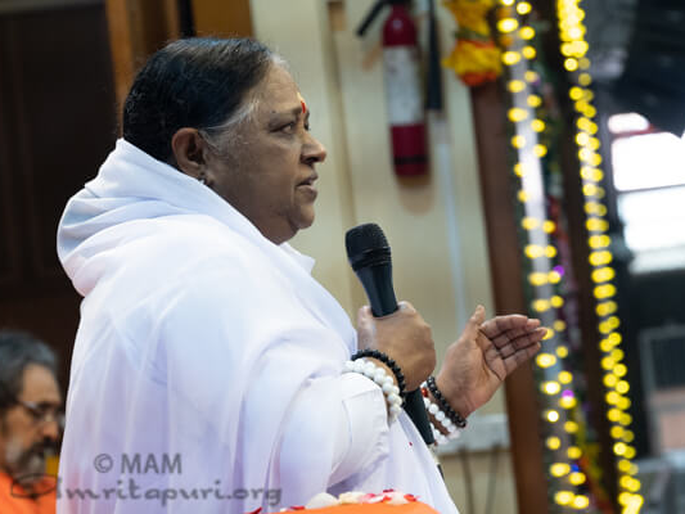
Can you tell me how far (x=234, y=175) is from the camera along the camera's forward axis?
271 cm

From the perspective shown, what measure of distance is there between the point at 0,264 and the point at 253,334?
316 inches

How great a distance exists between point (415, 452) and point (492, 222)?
13.4 ft

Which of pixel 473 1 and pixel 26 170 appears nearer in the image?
pixel 473 1

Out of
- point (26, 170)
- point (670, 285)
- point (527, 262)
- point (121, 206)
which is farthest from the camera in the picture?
point (670, 285)

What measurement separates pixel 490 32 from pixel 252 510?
4.72 m

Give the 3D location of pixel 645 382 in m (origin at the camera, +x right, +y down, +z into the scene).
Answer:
(2.57, 1.06, 18.01)

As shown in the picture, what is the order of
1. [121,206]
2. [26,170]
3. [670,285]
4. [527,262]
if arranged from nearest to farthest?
[121,206]
[527,262]
[26,170]
[670,285]

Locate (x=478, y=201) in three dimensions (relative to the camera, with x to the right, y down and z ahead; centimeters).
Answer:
(47, -19, 728)

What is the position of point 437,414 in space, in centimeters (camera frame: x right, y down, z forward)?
(14, 22, 303)

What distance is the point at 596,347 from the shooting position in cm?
959

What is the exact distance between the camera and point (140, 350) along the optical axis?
2312 mm

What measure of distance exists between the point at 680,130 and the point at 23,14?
4169 millimetres

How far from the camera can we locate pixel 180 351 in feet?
7.35

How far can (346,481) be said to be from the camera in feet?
7.70

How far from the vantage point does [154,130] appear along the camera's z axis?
275cm

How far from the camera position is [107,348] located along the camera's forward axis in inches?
93.1

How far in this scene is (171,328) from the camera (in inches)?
89.2

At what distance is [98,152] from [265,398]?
25.9ft

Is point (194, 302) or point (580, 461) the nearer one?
point (194, 302)

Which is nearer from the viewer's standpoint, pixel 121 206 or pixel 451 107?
pixel 121 206

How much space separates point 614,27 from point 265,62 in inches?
279

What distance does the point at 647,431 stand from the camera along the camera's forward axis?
14.3 m
